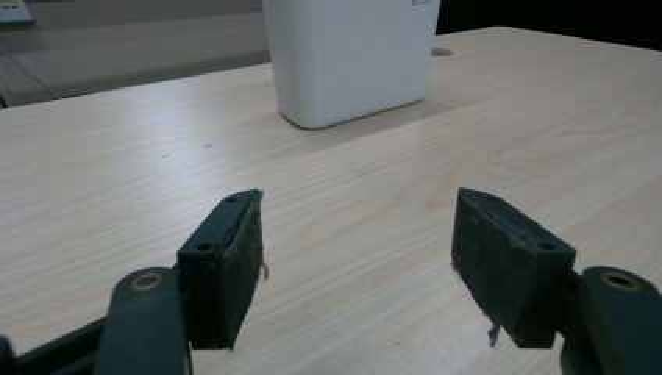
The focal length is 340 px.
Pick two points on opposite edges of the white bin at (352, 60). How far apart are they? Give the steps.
Actual size ≈ 14.2 cm
Edges: (272, 64), (428, 64)
Size in the image = 428 - 272 = 156 px
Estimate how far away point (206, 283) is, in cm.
6.8
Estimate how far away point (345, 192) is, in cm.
21.7
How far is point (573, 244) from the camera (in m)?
0.175
